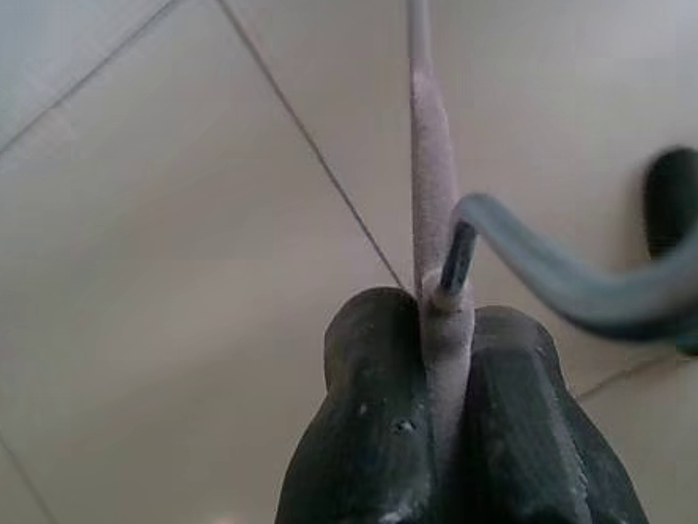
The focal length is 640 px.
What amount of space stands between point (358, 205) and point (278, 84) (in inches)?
5.93

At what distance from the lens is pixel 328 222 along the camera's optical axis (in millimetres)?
646

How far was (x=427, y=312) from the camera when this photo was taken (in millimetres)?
82

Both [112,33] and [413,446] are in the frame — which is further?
[112,33]

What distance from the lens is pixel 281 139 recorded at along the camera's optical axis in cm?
65.2

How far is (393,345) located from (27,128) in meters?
0.804

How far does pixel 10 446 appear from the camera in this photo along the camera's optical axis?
2.777ft

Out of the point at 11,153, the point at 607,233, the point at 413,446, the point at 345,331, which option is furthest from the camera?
the point at 11,153

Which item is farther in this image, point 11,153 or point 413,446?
point 11,153

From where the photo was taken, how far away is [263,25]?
651 millimetres

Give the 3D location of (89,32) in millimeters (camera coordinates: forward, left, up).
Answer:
(715, 292, 258)

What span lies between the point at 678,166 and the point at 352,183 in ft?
0.989

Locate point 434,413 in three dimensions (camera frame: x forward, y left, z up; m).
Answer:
(0.073, -0.010, -0.017)

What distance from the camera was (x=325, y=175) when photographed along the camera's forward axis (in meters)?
0.642

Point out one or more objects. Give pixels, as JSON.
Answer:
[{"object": "grey curved hook", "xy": [624, 298]}, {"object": "hanger", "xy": [424, 125]}]

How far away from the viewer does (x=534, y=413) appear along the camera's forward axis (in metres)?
0.067

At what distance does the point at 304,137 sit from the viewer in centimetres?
64.4
